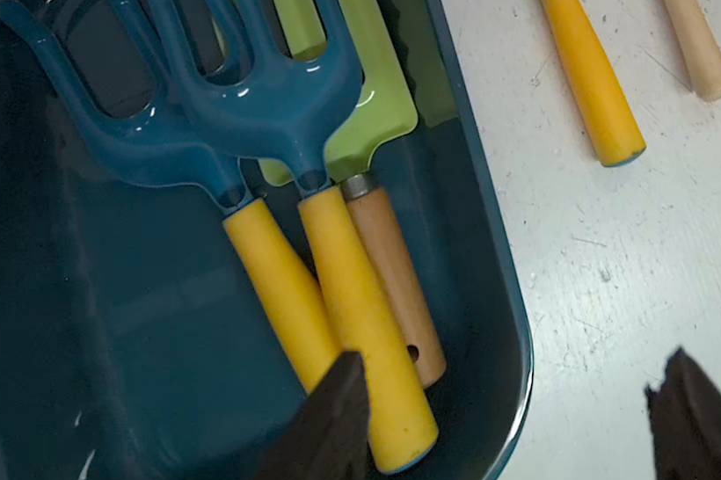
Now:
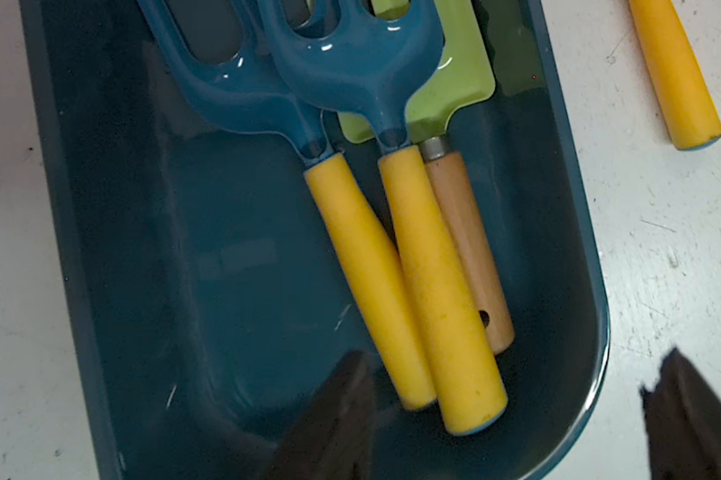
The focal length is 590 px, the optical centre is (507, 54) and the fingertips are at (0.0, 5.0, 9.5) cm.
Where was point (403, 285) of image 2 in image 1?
[328, 327]
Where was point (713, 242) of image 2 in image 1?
[643, 253]
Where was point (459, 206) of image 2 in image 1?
[384, 241]
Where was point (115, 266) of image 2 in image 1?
[15, 335]
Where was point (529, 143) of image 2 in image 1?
[452, 173]
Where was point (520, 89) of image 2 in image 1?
[440, 120]
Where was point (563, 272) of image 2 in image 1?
[488, 298]
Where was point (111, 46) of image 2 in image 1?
[9, 109]
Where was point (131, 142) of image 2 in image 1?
[36, 208]
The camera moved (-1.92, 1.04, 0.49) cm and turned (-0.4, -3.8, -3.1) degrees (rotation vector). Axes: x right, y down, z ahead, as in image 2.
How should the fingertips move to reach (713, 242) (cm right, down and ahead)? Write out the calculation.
Same point in image 1: (643, 253)
Lens distortion: small
Corrected for the turn = (643, 253) rotated by (0.4, 3.8, 3.1) degrees = (673, 260)
Parallax in x = 673 − 713 = -40 px
Pixels from centre = 673 − 507 = 166 px
Depth = (focal length × move right − pixels from centre × move ahead) / parallax = (590 × (-1.92) − 166 × 0.49) / (-40) = (-1132.8 − 81.34) / (-40) = -1214.14 / (-40) = 30.4 cm
Right of the camera ≈ 10.6 cm
Down from the camera ≈ 9.1 cm
Offset = (right, down, depth) − fingertips = (10.6, 9.1, 30.4) − (0.0, 5.0, 9.5) = (10.6, 4.1, 20.9) cm
Would closing now pinch that exact spot? no
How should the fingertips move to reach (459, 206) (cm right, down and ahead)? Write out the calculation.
Same point in image 1: (384, 241)
Lens distortion: small
Corrected for the turn = (384, 241) rotated by (0.4, 3.8, 3.1) degrees = (415, 228)
Parallax in x = 415 − 459 = -44 px
Pixels from centre = 415 − 507 = -92 px
Depth = (focal length × move right − pixels from centre × move ahead) / parallax = (590 × (-1.92) − (-92) × 0.49) / (-44) = (-1132.8 − (-45.08)) / (-44) = -1087.72 / (-44) = 24.7 cm
Right of the camera ≈ -2.0 cm
Down from the camera ≈ 5.9 cm
Offset = (right, down, depth) − fingertips = (-2.0, 5.9, 24.7) − (0.0, 5.0, 9.5) = (-2.0, 0.9, 15.2) cm
Would closing now pinch that exact spot? no
